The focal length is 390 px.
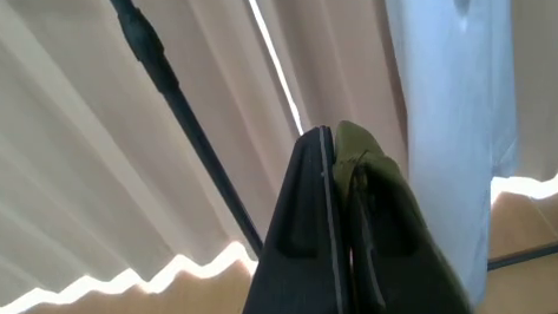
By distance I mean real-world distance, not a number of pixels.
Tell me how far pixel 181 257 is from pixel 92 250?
0.774ft

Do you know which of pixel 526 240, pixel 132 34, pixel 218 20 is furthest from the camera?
pixel 526 240

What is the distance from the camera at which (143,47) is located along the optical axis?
1.389 feet

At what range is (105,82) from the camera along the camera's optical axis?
0.721 meters

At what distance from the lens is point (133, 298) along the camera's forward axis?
1.171 m

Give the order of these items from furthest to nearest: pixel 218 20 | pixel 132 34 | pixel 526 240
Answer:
pixel 526 240 → pixel 218 20 → pixel 132 34

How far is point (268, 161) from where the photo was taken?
0.838 meters

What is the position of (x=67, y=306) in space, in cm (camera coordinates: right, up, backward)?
(-66.1, -47.0, -122.9)

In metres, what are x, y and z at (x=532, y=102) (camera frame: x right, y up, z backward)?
(0.519, 0.113, -0.741)

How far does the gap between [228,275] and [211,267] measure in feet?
0.179

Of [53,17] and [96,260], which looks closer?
[53,17]

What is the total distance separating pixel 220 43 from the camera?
664mm

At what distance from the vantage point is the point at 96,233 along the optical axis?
1021 millimetres

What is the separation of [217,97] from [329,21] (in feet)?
0.828

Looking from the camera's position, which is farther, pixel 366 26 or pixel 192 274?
pixel 192 274

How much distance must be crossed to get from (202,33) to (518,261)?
84.7 centimetres

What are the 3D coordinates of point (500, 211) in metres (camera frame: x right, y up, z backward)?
(0.577, -0.142, -0.948)

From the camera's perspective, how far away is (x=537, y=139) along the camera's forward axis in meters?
0.799

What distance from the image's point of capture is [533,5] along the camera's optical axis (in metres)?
0.623

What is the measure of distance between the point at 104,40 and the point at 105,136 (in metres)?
0.205

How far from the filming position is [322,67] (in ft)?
2.312

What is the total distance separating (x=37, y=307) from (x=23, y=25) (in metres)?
1.008
